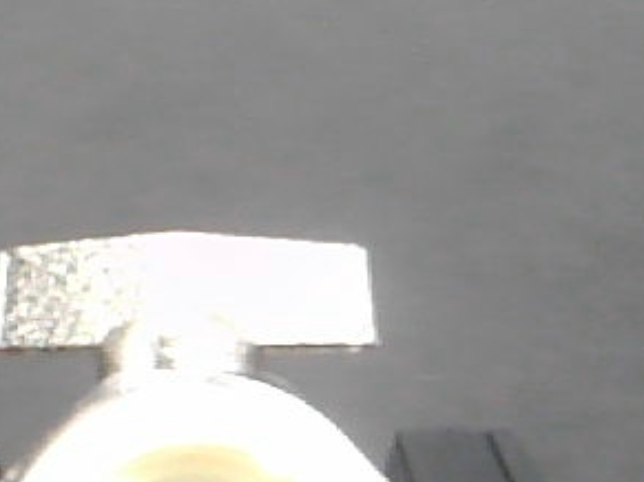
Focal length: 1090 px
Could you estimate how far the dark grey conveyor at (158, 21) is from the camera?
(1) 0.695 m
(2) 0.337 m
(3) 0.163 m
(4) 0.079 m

1

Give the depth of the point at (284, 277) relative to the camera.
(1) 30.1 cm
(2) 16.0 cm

2

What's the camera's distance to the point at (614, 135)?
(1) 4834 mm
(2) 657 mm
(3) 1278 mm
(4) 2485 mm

2

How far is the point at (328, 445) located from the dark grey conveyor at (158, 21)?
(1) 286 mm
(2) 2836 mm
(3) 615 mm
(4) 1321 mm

3

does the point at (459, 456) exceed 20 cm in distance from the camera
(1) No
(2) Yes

1

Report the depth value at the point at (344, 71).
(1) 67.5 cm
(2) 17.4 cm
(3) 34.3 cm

1

